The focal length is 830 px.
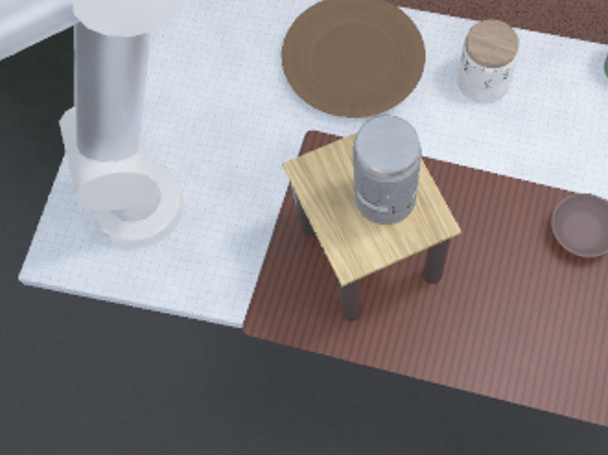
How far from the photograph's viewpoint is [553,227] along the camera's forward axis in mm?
1214

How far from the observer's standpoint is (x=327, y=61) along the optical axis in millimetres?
1383

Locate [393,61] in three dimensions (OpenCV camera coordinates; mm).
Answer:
(148, -272, 1374)

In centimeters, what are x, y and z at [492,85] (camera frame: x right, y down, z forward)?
(29.4, -22.1, 128.1)

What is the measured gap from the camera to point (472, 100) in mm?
1332

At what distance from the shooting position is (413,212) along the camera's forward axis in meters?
1.059

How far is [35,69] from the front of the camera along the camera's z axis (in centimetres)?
228.2

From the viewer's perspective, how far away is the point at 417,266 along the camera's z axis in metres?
1.239

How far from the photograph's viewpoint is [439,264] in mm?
1147

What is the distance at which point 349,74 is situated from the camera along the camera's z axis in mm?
1371

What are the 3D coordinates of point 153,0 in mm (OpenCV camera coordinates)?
(-140, -215, 824)

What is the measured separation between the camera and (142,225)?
4.137ft
